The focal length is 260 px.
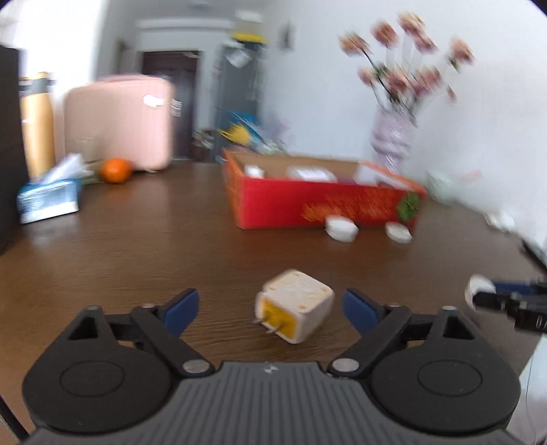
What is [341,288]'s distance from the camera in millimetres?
233

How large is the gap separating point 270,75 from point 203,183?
8.408 feet

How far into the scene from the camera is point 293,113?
79.14 inches

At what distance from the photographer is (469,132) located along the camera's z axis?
0.61 m

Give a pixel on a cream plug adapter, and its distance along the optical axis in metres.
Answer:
[297,308], 0.160 metres

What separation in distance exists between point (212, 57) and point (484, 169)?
4677 millimetres

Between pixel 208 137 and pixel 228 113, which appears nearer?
pixel 228 113

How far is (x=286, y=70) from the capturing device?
2.07m

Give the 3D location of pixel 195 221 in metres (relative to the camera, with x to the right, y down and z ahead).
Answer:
(-0.103, -0.009, 0.335)

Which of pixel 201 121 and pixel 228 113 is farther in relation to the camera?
pixel 201 121

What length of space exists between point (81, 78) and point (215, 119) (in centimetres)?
171.9

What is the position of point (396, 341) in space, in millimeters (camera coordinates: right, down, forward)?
(42, 38, 72)

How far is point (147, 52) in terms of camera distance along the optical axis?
3.39 meters

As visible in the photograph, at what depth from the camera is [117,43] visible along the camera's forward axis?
220.0 cm

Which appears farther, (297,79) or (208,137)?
(208,137)

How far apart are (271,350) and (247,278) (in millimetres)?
86

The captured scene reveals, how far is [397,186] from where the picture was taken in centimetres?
45.8

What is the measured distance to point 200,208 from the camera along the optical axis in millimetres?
377
